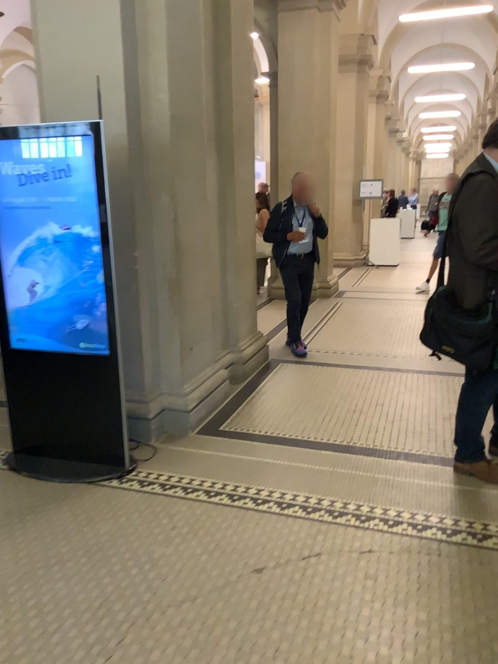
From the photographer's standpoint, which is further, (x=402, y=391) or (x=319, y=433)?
(x=402, y=391)

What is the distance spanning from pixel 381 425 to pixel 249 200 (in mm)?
2141

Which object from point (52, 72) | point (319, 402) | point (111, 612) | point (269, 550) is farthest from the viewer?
point (319, 402)

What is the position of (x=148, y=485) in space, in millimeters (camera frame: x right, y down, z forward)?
(-534, 811, 2881)

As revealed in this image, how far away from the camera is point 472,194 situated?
2410 mm

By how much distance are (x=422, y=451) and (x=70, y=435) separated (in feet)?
6.61

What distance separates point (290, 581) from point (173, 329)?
1758 millimetres

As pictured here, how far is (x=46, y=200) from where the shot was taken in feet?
9.27

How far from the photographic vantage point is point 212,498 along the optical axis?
9.02 ft

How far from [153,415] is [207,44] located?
8.85 ft

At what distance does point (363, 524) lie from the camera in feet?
8.25

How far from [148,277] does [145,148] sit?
2.46 feet

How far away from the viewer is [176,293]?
11.3ft

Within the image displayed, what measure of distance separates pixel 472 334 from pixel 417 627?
1.28 m

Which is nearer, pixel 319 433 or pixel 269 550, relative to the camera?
pixel 269 550

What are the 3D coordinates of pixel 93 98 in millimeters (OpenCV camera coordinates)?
(-883, -1305, 3105)

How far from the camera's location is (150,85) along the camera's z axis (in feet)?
10.2

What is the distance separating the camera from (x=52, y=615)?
1980mm

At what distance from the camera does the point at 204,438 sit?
3.44m

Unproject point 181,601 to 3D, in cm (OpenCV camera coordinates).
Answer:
(-25, 101, 204)

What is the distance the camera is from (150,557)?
7.54 feet

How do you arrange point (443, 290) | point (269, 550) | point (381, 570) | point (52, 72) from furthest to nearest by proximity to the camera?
point (52, 72) > point (443, 290) > point (269, 550) > point (381, 570)
